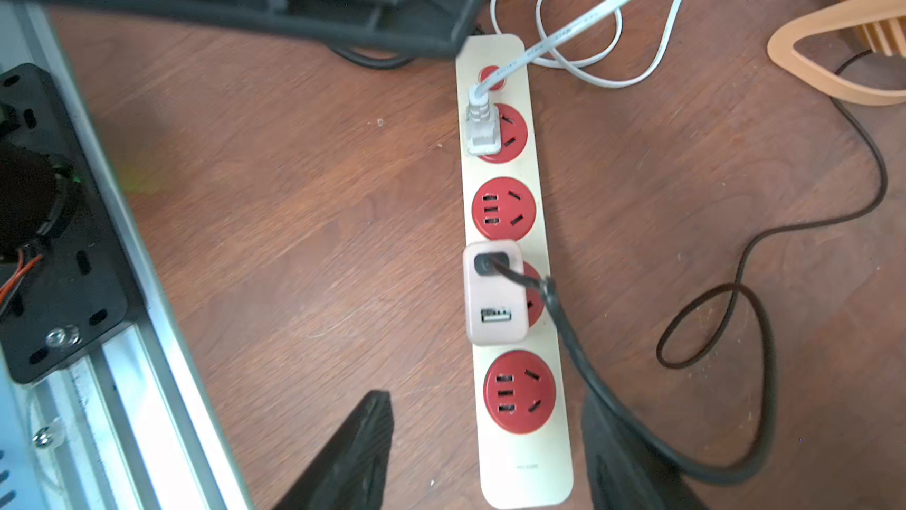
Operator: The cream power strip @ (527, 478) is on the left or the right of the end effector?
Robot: right
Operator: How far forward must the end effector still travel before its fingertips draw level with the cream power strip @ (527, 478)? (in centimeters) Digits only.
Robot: 3.7
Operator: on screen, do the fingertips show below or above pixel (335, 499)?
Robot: above
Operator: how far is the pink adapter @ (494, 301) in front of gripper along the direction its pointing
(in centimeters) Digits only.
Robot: 5.3
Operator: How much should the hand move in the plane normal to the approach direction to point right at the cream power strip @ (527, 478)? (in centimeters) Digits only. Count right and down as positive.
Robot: (1.7, 9.8)
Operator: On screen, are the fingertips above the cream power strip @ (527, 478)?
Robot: yes
